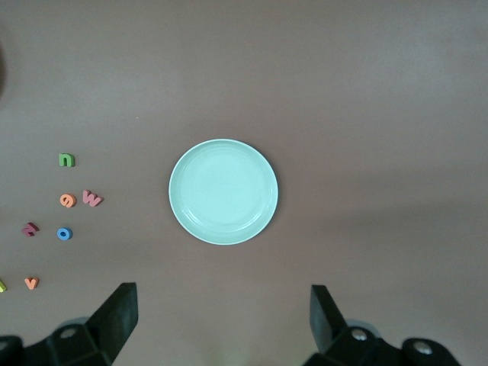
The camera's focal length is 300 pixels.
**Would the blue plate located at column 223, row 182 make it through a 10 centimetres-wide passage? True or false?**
false

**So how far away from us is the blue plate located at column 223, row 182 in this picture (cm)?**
Maybe 55.4 centimetres.

